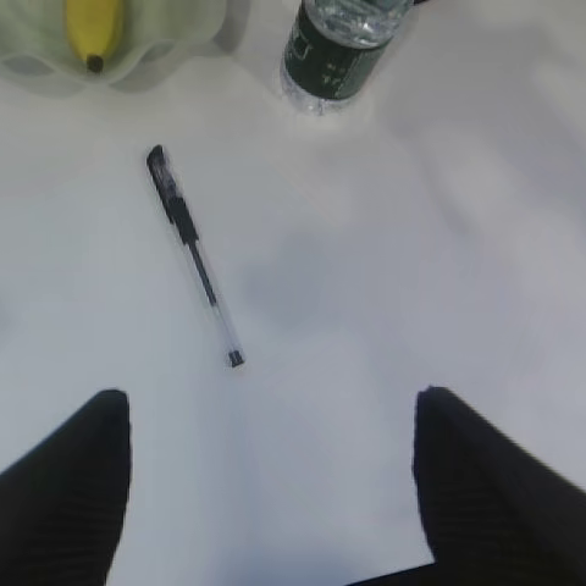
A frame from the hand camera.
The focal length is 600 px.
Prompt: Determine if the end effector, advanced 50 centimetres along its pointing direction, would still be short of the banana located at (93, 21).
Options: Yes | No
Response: No

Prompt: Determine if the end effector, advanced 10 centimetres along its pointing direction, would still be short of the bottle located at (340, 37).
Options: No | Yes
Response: Yes

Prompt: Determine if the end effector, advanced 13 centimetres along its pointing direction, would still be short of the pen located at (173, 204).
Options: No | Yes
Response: Yes

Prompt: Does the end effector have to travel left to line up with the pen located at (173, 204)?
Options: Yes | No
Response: Yes

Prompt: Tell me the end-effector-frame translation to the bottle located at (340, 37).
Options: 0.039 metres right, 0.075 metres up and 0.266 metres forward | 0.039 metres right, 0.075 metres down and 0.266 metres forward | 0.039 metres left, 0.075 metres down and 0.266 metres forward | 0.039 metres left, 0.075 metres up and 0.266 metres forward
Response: 0.039 metres right, 0.075 metres up and 0.266 metres forward

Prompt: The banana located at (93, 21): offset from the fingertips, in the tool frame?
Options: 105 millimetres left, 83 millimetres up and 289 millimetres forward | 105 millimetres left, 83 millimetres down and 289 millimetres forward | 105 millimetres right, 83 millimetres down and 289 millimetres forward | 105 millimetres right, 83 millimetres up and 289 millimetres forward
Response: 105 millimetres left, 83 millimetres up and 289 millimetres forward

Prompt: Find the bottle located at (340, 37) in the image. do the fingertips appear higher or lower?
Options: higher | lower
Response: lower

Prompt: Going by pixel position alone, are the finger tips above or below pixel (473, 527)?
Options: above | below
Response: above

